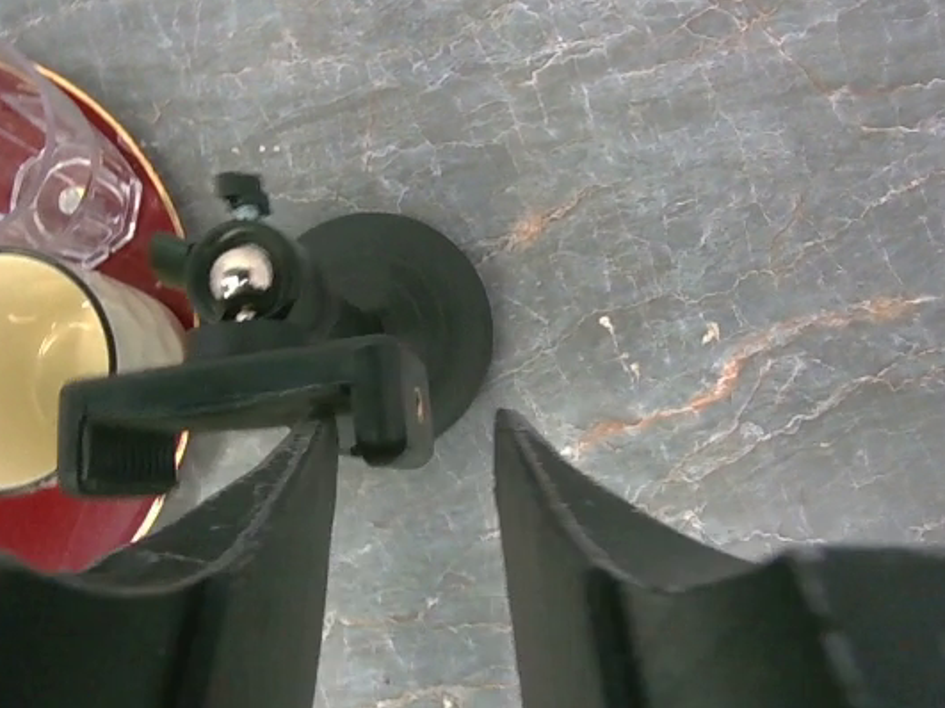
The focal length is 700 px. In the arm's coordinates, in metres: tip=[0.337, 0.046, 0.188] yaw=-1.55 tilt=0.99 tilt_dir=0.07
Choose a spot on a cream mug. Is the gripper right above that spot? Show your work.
Cream mug: at (4, 326)
Spot straight below the gripper: (417, 426)
Error right in the image ≈ -0.181 m
Error up in the image ≈ 0.041 m
Image right, in the arm's axes = (cos(yaw), sin(yaw)) = (cos(-1.55), sin(-1.55)) = (0.021, -1.000)
Image up, in the arm's axes = (-sin(yaw), cos(yaw)) = (1.000, 0.021)
Move = error right × image right + error up × image up = -0.181 × (0.021, -1.000) + 0.041 × (1.000, 0.021) = (0.037, 0.182) m
New position = tip + move = (0.337, 0.046) + (0.037, 0.182) = (0.374, 0.228) m
Length of the move = √(0.037² + 0.182²) = 0.186 m
Lined up (within 0.02 m)? 0.186 ≥ 0.02, so no
